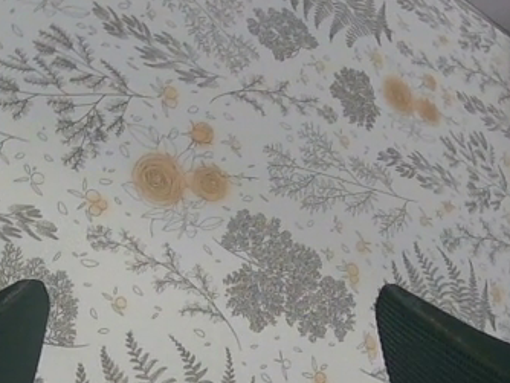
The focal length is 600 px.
need to line the fingers up with the floral cloth at 135,81, which way, left or right? Answer: left
Checking: how far is the floral cloth at 135,81 from my camera right now (centimetres)? Number only. Answer: 43.3
